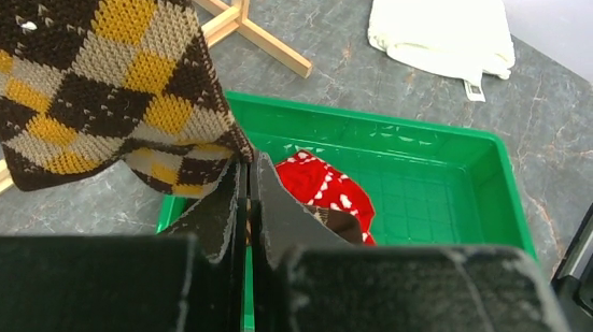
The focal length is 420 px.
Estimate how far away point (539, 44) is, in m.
0.73
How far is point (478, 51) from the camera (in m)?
0.62
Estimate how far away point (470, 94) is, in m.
0.62
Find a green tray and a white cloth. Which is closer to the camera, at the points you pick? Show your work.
Green tray: at (438, 183), depth ≈ 51.8 cm
White cloth: at (438, 19), depth ≈ 65.0 cm
Comparison: 51.8 < 65.0
Closer to the camera: green tray
